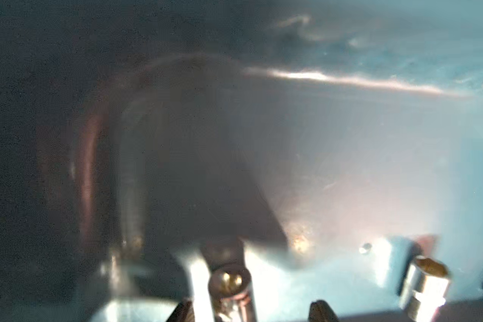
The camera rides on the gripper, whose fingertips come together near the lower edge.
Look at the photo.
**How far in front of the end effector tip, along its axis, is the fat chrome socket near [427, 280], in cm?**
1.8

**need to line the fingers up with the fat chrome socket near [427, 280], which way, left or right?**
right

